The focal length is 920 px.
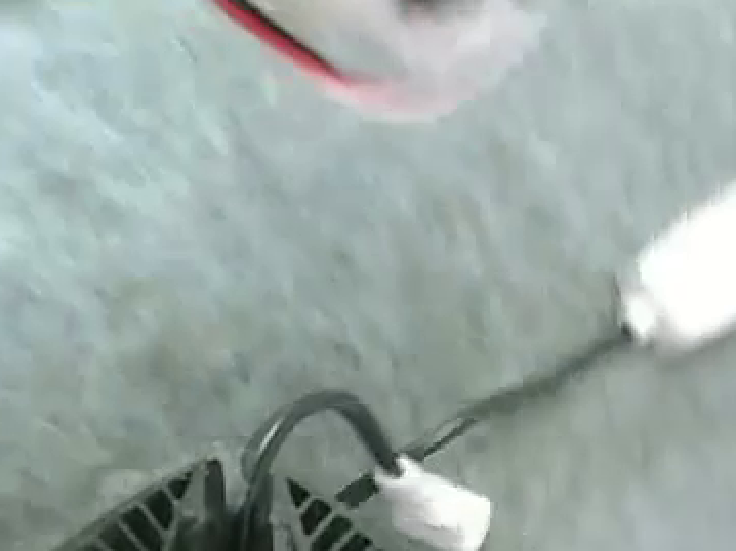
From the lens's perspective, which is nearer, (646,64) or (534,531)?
(534,531)

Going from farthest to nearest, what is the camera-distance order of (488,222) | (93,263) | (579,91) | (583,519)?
(579,91), (488,222), (583,519), (93,263)

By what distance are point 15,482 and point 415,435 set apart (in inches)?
4.17

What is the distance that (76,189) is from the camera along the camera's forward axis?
24.8cm

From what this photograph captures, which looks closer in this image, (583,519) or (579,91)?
(583,519)

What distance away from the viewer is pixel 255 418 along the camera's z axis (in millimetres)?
241

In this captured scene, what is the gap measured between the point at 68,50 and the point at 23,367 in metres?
0.095

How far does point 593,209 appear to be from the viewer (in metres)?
0.307

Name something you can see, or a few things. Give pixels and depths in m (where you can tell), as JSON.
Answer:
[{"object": "small white plug", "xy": [435, 504], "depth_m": 0.242}, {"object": "black cord", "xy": [322, 396]}]

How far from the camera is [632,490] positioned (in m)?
0.273

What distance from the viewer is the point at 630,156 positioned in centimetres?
32.1

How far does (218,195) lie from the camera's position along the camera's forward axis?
0.262 metres

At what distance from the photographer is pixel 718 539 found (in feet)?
0.908

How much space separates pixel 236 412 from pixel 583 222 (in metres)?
0.133

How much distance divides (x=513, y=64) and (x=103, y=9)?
133mm

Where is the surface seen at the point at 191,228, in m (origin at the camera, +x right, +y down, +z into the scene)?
(-0.049, -0.013, 0.255)

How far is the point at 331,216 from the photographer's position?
27.2cm

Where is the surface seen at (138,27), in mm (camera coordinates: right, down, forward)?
(-67, -73, 274)
